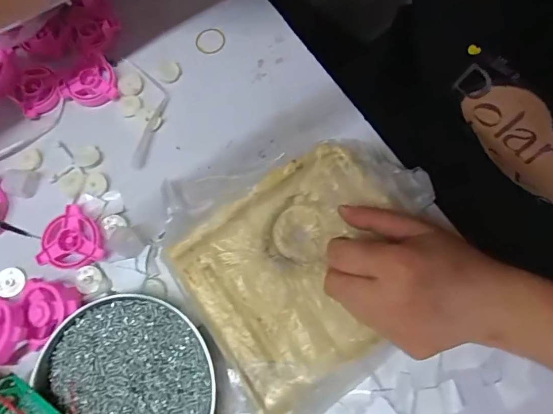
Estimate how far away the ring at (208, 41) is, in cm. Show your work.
Endpoints: (195, 41), (225, 41)
Actual size ≈ 3.1 cm
Size in the image = 225 - 195 = 30 px
Focal length ≈ 400 px
Depth = focal length * actual size / size in the image = 400 * 3.1 / 30 = 41.3 cm
